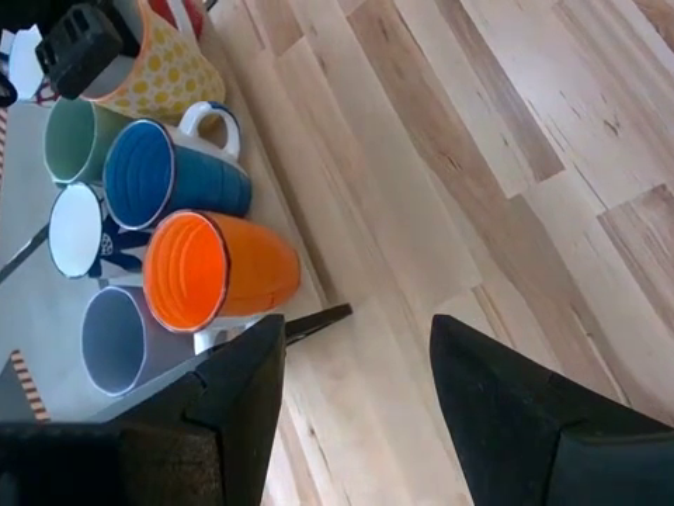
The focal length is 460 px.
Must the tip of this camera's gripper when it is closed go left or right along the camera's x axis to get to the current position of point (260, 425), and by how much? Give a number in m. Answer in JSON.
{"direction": "left", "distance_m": 0.020}

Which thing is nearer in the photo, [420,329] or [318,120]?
[420,329]

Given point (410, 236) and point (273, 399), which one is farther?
point (410, 236)

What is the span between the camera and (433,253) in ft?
1.23

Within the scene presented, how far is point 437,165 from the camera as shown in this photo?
1.238 feet

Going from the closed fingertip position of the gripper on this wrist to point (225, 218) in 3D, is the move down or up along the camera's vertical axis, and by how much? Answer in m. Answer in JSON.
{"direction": "up", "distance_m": 0.044}

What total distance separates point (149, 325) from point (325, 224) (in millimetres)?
178

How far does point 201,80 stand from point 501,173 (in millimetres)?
262

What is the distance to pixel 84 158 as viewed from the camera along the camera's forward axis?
42.4cm

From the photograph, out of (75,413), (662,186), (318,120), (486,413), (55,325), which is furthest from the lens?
(55,325)

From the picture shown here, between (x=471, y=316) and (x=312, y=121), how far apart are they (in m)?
0.23

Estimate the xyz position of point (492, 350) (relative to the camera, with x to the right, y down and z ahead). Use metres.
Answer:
(0.029, 0.018, 0.085)

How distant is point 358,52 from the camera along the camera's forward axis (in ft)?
1.38

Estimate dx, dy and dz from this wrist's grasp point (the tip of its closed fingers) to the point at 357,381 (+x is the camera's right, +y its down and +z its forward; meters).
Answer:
(0.011, 0.094, 0.293)

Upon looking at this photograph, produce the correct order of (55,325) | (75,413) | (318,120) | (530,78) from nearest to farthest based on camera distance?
(530,78) < (318,120) < (75,413) < (55,325)

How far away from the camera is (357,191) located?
0.41m

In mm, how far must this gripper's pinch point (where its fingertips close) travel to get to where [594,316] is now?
266

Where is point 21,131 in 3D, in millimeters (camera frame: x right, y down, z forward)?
(-1449, -558, 2034)

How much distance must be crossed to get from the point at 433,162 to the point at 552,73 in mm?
105

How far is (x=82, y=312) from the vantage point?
174.9cm

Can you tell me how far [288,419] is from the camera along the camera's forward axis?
43.7 cm

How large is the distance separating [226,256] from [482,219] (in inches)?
7.72

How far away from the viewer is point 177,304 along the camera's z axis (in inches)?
13.37

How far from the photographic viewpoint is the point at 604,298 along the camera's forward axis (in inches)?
12.26

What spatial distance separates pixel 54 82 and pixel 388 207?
0.26 meters

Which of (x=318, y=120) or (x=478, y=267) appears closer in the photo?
(x=478, y=267)

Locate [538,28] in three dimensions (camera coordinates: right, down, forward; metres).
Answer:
(0.150, -0.167, 0.343)
